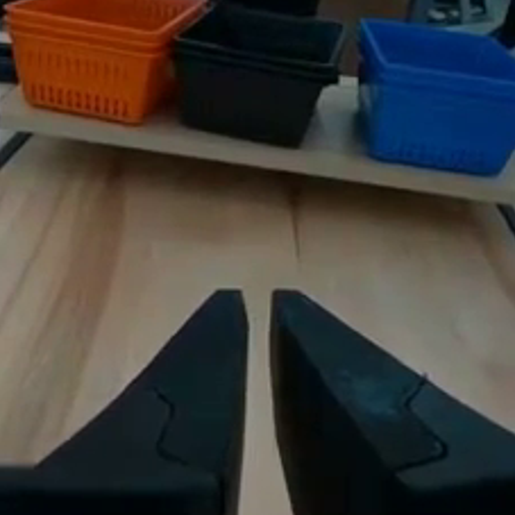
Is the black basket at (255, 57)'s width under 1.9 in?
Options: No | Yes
No
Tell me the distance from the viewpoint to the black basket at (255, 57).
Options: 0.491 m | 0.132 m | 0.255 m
0.491 m
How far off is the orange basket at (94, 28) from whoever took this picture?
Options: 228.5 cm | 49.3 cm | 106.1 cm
49.3 cm
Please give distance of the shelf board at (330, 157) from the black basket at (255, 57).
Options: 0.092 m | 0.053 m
0.092 m
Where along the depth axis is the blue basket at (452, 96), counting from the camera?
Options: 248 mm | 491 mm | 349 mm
491 mm
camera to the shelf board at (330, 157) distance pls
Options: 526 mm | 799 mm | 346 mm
526 mm
